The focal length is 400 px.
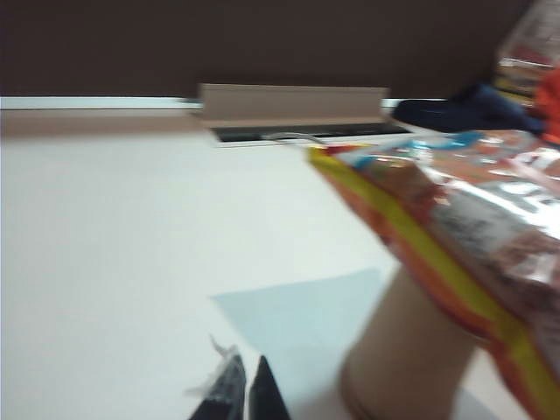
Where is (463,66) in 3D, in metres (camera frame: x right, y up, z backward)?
(0.382, 0.315, -0.867)

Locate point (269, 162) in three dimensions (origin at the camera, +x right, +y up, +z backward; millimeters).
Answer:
(-24, 65, -529)

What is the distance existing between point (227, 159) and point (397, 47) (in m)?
0.45

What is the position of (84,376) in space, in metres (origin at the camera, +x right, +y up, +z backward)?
(-0.120, -0.098, -0.235)

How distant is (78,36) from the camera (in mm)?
515

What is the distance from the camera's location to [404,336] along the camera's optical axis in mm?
203

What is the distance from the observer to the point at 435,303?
0.593 feet

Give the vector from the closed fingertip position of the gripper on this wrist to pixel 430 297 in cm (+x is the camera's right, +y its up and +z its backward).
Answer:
(7.5, -0.2, -9.0)

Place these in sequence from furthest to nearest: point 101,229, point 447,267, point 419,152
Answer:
point 101,229 → point 419,152 → point 447,267

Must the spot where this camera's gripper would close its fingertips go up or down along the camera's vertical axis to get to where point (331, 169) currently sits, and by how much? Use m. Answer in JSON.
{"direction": "up", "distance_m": 0.062}

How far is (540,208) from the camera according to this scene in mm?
168

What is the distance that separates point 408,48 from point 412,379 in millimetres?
712

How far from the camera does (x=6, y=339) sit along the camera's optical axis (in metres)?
0.25

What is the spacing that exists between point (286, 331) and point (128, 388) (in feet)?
0.36

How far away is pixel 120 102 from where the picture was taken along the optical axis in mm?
609

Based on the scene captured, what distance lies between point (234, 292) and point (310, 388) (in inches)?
3.78

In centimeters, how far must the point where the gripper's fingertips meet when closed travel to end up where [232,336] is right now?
19.1

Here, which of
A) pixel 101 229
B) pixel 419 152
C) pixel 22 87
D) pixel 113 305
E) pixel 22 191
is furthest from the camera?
pixel 22 87

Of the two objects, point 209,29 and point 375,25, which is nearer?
point 209,29

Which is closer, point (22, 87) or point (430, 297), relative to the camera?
point (430, 297)

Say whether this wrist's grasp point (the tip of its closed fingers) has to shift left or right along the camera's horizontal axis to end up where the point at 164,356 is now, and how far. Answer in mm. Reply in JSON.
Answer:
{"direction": "left", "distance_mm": 70}

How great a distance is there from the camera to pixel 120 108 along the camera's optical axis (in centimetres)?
60.9

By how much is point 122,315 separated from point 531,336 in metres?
0.24

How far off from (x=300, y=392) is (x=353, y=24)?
62.8cm

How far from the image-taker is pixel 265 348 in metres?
0.27

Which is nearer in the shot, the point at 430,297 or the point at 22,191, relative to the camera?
the point at 430,297

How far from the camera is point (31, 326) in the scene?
25.9 centimetres
